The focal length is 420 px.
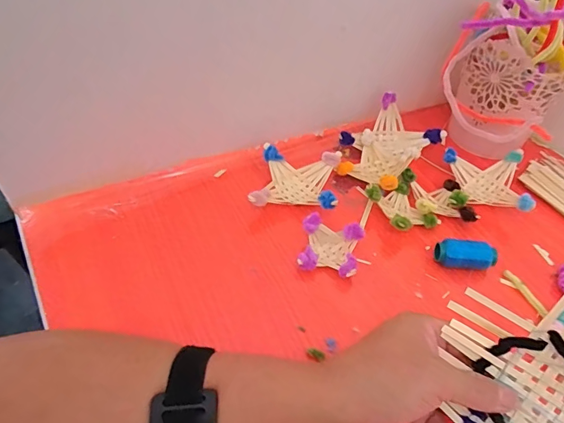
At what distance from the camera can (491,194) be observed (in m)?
0.462

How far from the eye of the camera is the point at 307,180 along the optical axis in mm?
455

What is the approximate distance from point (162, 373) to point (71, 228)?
0.696 ft

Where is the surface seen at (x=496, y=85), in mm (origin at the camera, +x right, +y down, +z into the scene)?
(231, -136, 440)

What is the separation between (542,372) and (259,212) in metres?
0.284

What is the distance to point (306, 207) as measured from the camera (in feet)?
1.415

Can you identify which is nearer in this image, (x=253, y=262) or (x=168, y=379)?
(x=168, y=379)

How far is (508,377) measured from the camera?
26.3 centimetres

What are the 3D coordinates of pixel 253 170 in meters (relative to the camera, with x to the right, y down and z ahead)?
(-0.033, -0.046, 0.485)

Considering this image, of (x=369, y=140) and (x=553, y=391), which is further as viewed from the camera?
(x=369, y=140)

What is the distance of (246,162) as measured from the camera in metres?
0.484

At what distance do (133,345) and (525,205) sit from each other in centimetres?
38.3

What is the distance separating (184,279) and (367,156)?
0.821 feet

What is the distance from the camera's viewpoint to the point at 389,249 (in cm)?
40.9

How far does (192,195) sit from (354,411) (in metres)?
0.288

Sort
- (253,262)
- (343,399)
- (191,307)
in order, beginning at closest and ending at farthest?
(343,399) → (191,307) → (253,262)

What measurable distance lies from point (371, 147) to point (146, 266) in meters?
0.279

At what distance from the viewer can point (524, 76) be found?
41.9cm

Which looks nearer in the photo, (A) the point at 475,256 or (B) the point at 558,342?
(B) the point at 558,342

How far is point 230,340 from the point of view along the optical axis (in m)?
0.339

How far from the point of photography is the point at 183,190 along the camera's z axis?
454 mm

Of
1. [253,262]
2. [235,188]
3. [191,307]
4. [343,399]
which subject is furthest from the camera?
[235,188]

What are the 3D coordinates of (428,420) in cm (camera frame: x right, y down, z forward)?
(9.8, 14.0, 27.6)
